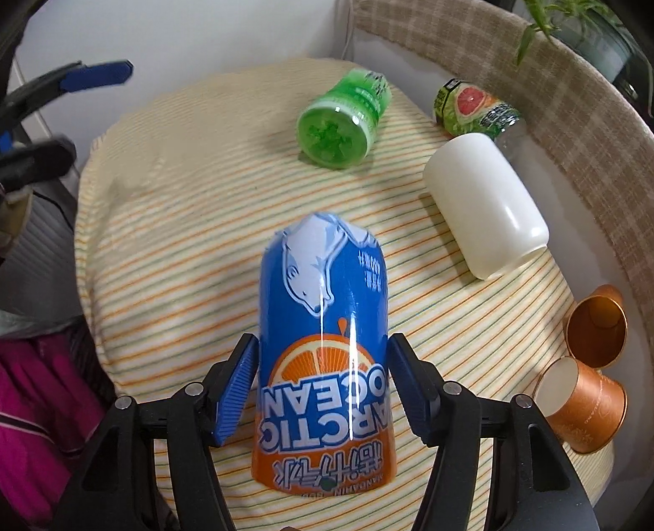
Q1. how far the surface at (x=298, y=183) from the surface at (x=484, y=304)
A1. 180 mm

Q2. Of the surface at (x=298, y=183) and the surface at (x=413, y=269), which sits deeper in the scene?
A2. The surface at (x=298, y=183)

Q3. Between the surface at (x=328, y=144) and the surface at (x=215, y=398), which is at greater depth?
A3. The surface at (x=328, y=144)

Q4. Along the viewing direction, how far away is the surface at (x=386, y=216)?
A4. 200 mm

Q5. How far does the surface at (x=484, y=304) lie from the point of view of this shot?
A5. 173 mm

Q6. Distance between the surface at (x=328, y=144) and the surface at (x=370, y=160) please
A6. 50 mm

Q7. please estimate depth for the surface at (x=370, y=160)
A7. 228 mm

